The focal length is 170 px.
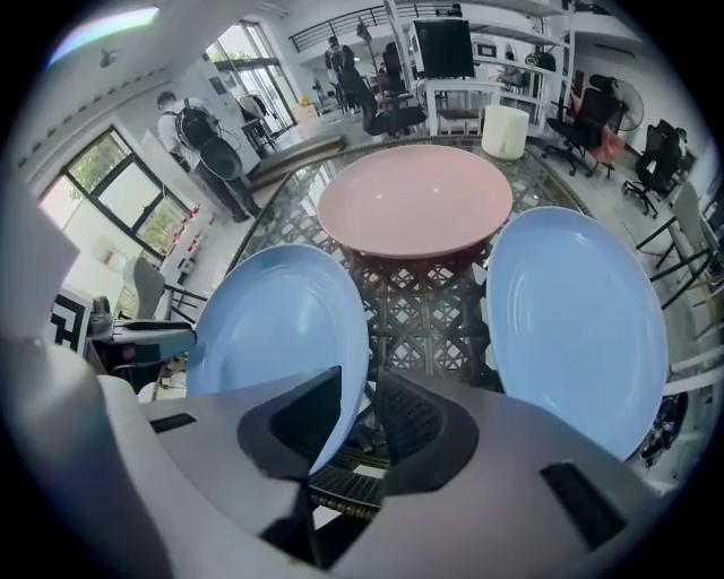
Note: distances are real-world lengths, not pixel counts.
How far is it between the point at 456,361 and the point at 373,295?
4.09 inches

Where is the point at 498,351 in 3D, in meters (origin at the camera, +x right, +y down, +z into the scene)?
(0.091, 0.043, 0.093)

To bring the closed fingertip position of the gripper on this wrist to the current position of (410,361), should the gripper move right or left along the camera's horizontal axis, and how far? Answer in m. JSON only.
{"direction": "right", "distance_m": 0.050}

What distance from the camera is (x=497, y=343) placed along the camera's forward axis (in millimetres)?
95

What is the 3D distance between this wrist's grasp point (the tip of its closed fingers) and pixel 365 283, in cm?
10.6

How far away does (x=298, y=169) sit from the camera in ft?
1.377

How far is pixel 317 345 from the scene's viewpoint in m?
0.137

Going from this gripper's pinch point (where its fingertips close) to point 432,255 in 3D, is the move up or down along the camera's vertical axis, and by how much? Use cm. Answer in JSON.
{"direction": "up", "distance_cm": 8.0}

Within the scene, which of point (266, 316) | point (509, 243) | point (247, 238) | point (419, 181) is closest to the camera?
point (509, 243)

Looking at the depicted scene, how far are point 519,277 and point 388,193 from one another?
0.664 feet

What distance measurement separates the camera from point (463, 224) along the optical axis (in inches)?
6.69

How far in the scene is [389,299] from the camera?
178 millimetres

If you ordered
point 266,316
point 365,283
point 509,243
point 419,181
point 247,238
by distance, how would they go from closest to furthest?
point 509,243 → point 266,316 → point 365,283 → point 419,181 → point 247,238

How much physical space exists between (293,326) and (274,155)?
367.2 centimetres

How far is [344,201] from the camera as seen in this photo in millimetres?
237

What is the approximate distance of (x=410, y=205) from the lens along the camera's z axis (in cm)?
21.8

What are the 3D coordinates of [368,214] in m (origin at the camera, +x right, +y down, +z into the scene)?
(0.008, -0.100, 0.226)

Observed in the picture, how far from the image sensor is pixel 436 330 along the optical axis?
0.149 m

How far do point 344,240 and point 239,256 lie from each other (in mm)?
247

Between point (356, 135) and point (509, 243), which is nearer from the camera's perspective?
point (509, 243)

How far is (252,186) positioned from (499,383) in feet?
11.206

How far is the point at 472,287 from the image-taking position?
156mm

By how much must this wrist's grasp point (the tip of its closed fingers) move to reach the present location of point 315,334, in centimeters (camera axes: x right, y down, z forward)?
(-3.3, -1.2, 3.5)

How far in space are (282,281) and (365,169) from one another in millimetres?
232

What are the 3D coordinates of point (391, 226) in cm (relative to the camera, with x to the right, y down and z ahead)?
(3.7, -7.4, 20.3)

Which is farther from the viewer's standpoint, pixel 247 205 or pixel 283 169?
pixel 283 169

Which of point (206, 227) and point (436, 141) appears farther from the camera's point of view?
point (206, 227)
